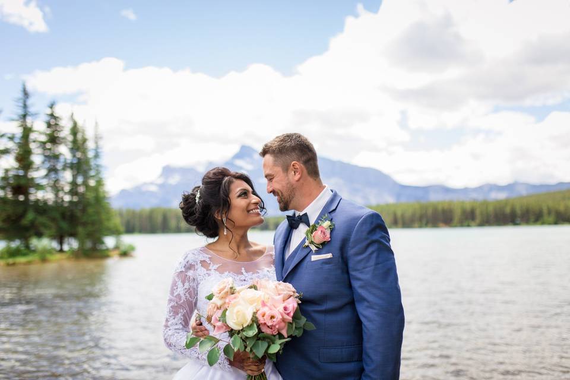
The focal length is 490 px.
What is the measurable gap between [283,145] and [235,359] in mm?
1507

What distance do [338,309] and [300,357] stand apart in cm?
43

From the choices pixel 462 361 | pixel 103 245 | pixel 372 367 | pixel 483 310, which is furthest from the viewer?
pixel 103 245

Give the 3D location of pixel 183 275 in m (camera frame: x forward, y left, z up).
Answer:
(3.97, 0.83, -0.70)

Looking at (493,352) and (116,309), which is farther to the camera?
(116,309)

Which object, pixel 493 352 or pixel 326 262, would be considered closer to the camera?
pixel 326 262

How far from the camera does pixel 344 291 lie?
307cm

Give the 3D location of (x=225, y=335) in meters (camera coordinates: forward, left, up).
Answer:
(4.01, 0.49, -1.20)

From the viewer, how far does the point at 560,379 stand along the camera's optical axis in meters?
9.82

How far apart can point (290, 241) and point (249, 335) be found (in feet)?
2.96

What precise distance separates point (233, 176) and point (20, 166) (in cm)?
4132

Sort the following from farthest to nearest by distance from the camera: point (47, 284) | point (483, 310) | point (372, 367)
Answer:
point (47, 284)
point (483, 310)
point (372, 367)

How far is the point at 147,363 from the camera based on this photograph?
432 inches

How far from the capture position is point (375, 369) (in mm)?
2883

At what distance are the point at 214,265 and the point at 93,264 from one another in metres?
37.5

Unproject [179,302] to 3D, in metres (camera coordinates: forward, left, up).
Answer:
(3.90, 0.85, -0.90)

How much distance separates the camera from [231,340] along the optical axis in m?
2.96

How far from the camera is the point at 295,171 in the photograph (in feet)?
11.0

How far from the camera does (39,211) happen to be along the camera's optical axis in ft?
135

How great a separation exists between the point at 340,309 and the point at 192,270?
1.47 m

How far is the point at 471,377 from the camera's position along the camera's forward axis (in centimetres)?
990

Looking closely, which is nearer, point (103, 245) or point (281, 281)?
point (281, 281)

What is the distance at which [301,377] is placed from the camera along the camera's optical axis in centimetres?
320
